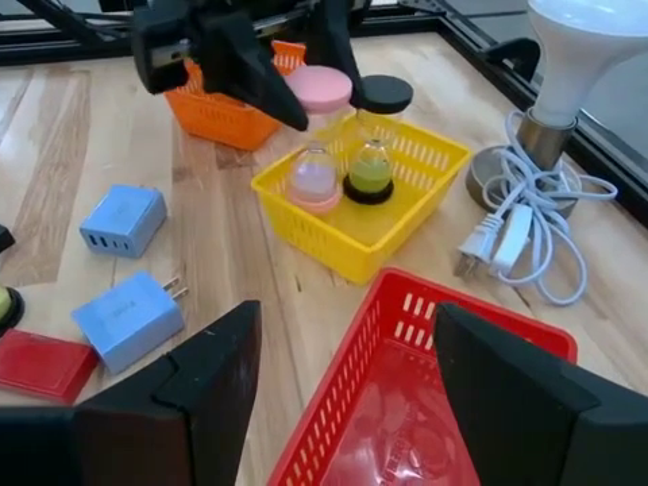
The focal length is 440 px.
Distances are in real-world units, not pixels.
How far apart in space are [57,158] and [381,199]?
327 mm

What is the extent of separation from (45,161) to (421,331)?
0.396 metres

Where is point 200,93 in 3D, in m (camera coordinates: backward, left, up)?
(-0.460, 0.132, 0.158)

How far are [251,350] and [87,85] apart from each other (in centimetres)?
57.5

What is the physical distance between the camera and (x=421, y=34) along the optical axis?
68.7 centimetres

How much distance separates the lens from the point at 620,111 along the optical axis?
7.355 ft

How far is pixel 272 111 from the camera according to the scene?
0.276 meters

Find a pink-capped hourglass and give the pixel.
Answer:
[313, 142]

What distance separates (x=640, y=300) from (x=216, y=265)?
1.061ft

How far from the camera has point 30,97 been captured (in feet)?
1.682

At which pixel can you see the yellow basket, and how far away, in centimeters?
[423, 170], 38.4 centimeters

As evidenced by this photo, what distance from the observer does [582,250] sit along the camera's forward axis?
1.210ft

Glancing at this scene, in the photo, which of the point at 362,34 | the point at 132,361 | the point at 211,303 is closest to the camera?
the point at 132,361

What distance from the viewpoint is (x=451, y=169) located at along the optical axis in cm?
34.3

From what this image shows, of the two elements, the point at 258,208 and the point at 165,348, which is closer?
the point at 165,348

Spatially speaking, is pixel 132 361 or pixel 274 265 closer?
pixel 132 361

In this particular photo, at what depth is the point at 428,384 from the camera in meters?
0.277

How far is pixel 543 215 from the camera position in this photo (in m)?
0.350

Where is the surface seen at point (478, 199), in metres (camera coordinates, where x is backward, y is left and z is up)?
(-0.403, -0.140, 0.040)
